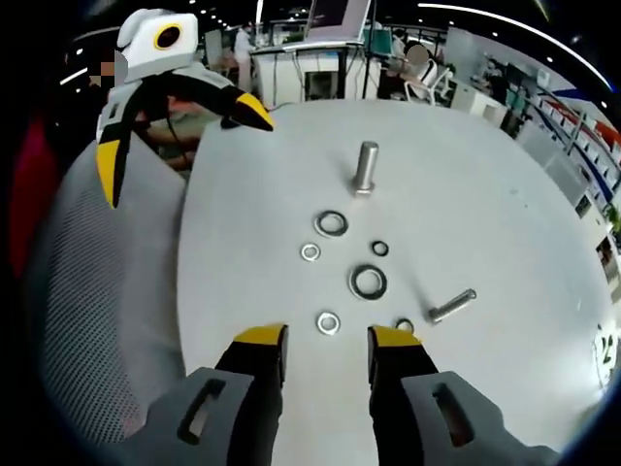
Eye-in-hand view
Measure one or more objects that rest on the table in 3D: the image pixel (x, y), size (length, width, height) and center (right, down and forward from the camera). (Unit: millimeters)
silver metal bolt: [438, 315]; [13, 8, 58]; [105, 58, 123] mm

